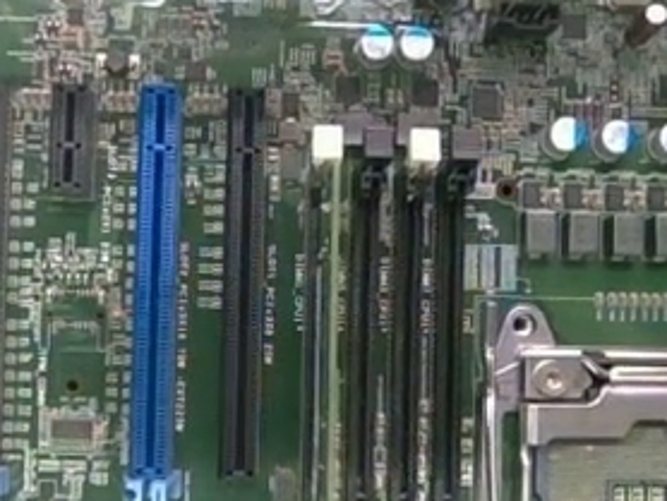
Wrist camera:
What's the z-distance of the point at (99, 288) from the camera?
=> 22.4 cm
Distance of the point at (495, 308) relative to the point at (159, 332)?
=> 8.0 cm
What's the distance from my viewpoint to the point at (159, 332)?
=> 21.8 cm
Report the depth value at the point at (133, 276).
=> 22.2 cm
From this vantage point, how far off is the point at (411, 118)?
=> 23.0 cm
please estimate depth for the point at (497, 51)
=> 23.7 cm
Camera-to-point at (495, 308) range?
=> 23.0 cm
What's the z-distance of the point at (608, 305) from the camera?
=> 23.3 cm
